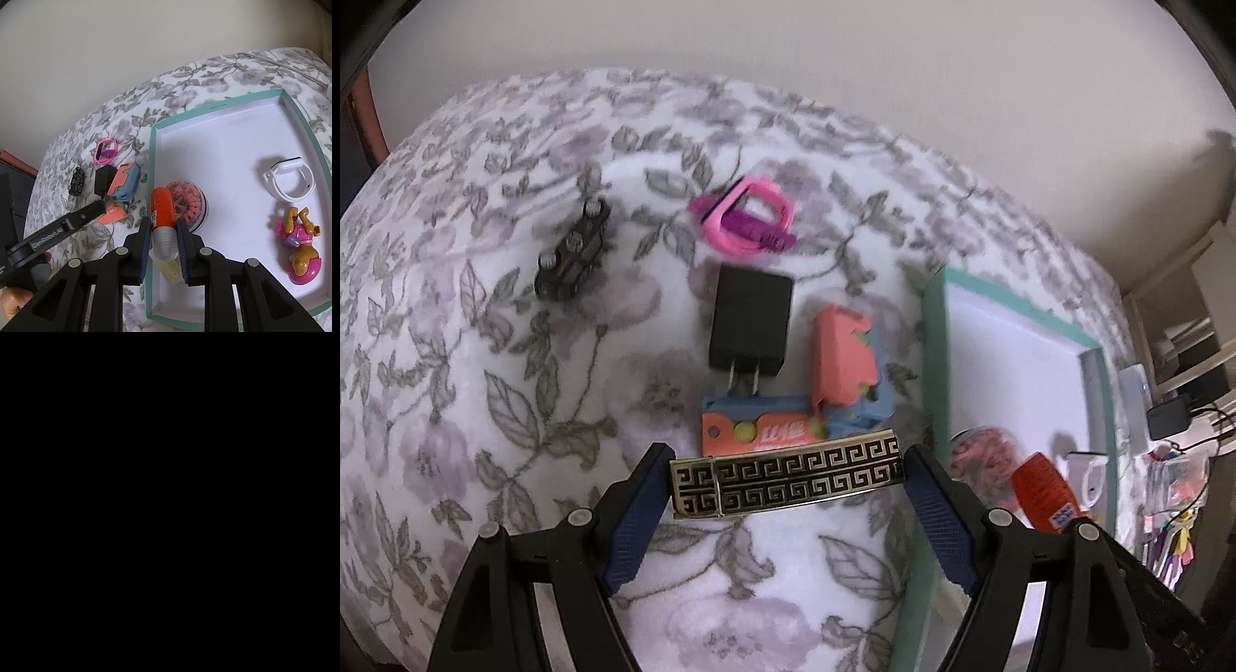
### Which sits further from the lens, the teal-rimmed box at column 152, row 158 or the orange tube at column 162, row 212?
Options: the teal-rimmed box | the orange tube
the teal-rimmed box

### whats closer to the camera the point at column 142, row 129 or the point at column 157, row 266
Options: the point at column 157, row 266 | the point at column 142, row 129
the point at column 157, row 266

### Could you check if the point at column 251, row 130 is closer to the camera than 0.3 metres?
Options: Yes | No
Yes

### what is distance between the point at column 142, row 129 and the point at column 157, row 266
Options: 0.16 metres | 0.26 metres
0.26 metres

